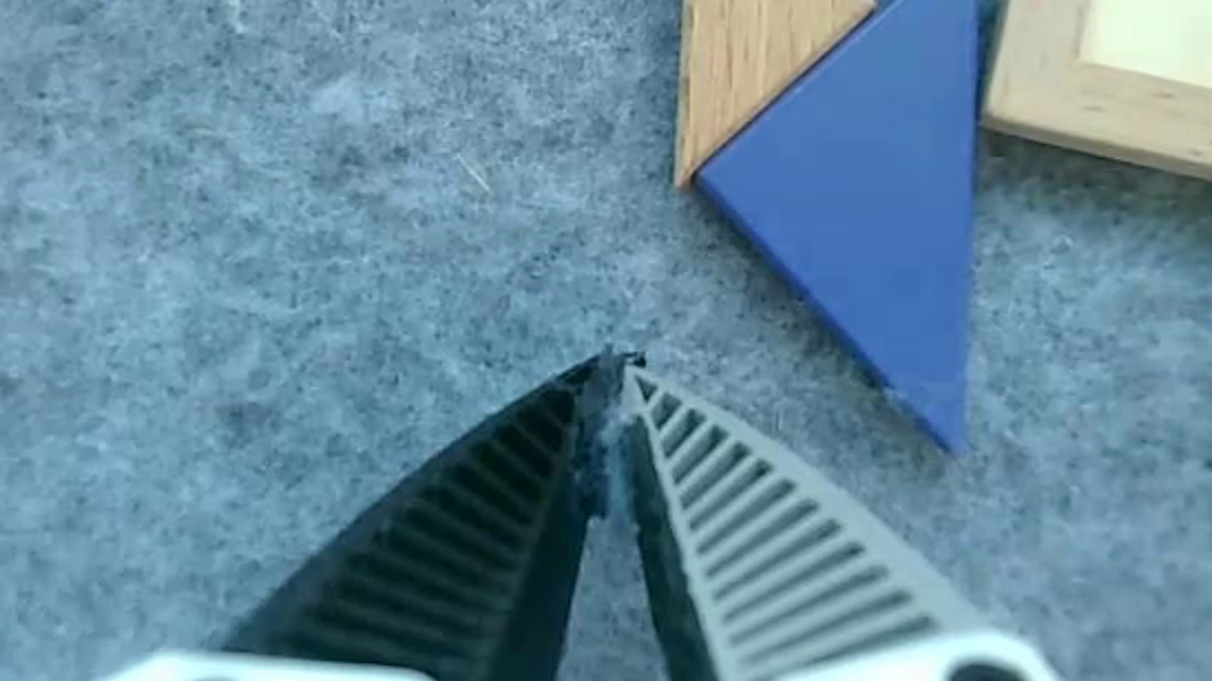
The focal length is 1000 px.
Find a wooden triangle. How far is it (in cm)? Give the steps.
Location: (768, 1)
Edges: (683, 6), (869, 15)
Apparent span = sqrt((869 - 683)^2 + (15 - 6)^2) = 186 px
Physical span ≈ 2.3 cm
Depth = focal length * physical span / apparent span = 1000 * 2.3 / 186 = 12.4 cm
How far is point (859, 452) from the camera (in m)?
0.130
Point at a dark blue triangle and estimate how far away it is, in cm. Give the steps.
Location: (845, 182)
Edges: (697, 181), (969, 190)
Apparent span = sqrt((969 - 697)^2 + (190 - 181)^2) = 272 px
Physical span ≈ 3.3 cm
Depth = focal length * physical span / apparent span = 1000 * 3.3 / 272 = 12.1 cm
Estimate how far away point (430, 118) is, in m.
0.138
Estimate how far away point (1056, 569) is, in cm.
12.7
